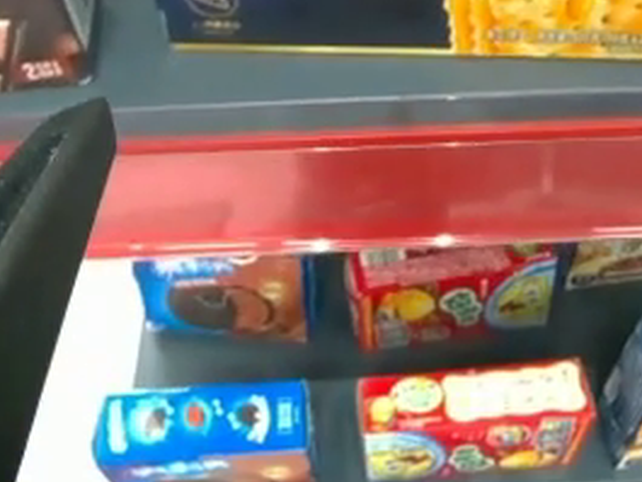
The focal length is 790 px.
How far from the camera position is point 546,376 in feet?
1.733

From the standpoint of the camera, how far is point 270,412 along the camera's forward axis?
20.83 inches

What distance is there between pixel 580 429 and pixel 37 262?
0.493 metres

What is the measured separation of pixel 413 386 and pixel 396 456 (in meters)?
0.051

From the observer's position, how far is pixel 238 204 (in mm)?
259

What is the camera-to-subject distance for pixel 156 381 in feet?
2.108

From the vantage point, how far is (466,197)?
0.255 m

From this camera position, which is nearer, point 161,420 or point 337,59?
point 337,59

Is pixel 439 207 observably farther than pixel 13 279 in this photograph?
Yes

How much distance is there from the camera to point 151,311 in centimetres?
65.2

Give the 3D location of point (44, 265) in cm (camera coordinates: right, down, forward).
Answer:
(-3.4, 0.3, 10.0)

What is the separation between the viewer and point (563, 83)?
0.804ft

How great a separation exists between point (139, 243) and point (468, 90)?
0.118 meters

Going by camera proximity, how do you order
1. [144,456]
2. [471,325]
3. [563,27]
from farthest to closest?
[471,325], [144,456], [563,27]

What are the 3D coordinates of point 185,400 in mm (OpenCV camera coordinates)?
(-88, 103, 537)

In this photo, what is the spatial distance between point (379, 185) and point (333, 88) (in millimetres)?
34

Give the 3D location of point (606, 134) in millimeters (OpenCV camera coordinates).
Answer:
(88, -33, 242)

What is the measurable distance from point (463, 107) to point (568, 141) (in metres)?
0.034

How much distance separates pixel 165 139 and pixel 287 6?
0.057 m

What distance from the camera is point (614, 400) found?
1.825 feet

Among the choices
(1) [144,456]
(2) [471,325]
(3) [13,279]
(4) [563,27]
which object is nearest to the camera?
(3) [13,279]

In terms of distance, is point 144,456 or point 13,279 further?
point 144,456

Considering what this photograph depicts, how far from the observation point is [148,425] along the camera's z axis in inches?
21.01
